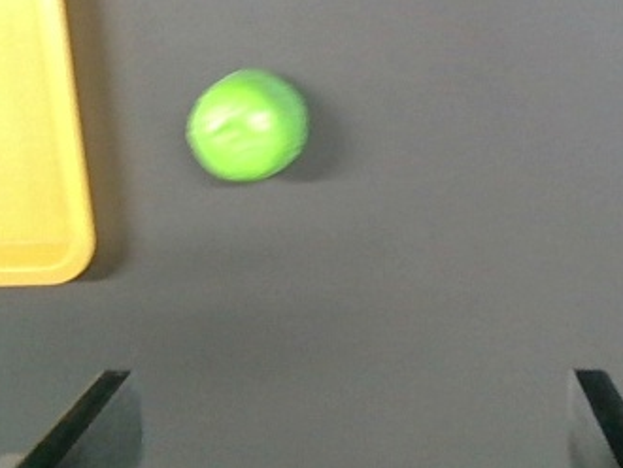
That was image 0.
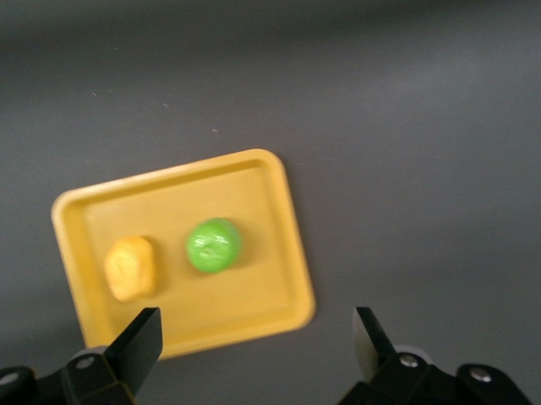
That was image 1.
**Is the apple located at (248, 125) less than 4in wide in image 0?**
Yes

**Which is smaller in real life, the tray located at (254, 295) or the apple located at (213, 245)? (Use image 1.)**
The apple

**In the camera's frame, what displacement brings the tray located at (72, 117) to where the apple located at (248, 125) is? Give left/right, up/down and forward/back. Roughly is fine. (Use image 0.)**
5in right, then 0in down, then 2in back

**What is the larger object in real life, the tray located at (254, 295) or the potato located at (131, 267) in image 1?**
The tray

